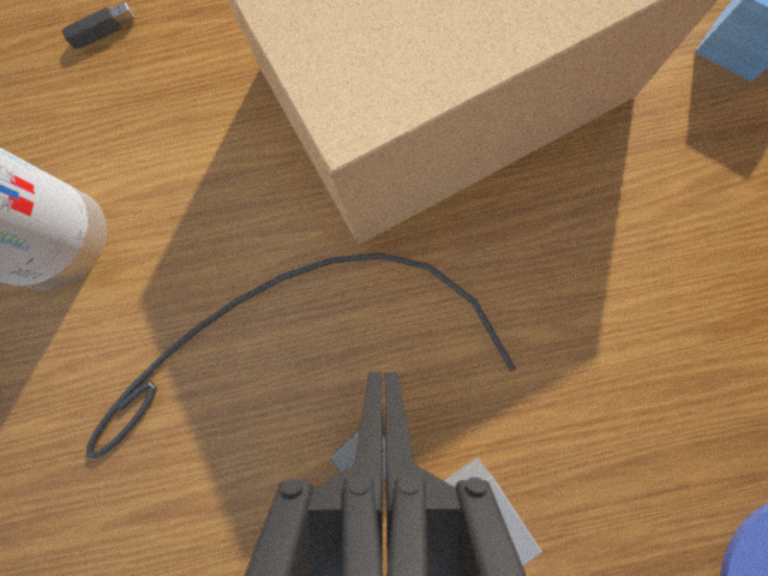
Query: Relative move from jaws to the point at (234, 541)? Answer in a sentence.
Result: The gripper-frame move from the fingertips to the point at (234, 541) is 0.078 m to the left, 0.104 m down and 0.029 m forward.
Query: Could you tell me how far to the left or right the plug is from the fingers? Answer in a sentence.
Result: The arm's lateral step to align the jaws with the plug is 0.194 m to the left.
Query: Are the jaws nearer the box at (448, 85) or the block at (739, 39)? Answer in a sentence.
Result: If you compare the box at (448, 85) and the block at (739, 39), the one nearest the gripper jaws is the box.
